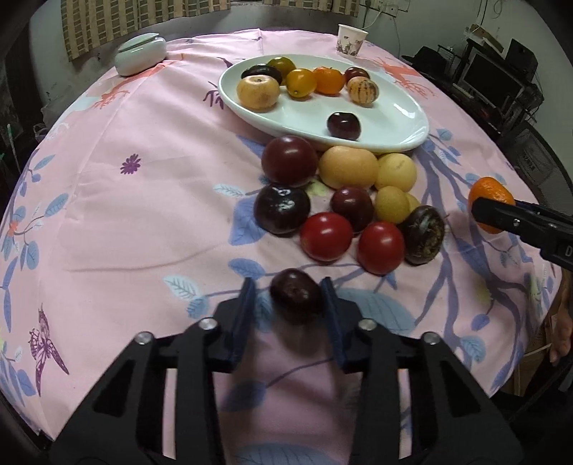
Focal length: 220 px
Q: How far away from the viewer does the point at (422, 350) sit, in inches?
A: That's 2.4 in.
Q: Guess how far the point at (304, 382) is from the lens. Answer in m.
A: Looks like 0.095 m.
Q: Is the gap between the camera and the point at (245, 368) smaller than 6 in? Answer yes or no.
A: Yes
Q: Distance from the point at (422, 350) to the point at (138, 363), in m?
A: ~0.100 m
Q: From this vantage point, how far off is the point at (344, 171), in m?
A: That's 0.146 m.
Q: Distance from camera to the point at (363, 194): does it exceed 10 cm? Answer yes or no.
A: Yes
